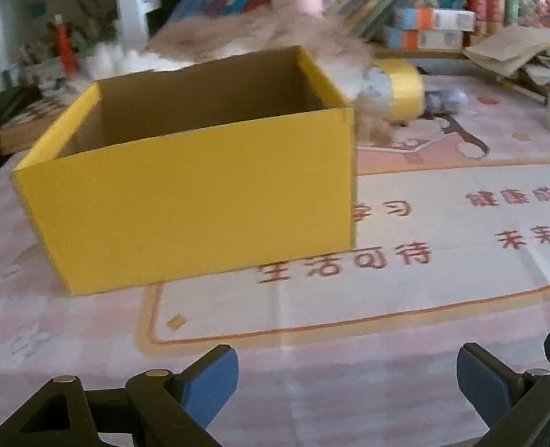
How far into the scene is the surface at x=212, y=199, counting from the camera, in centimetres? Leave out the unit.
29.4
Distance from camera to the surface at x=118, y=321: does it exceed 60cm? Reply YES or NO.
NO
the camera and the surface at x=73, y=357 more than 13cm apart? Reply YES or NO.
YES
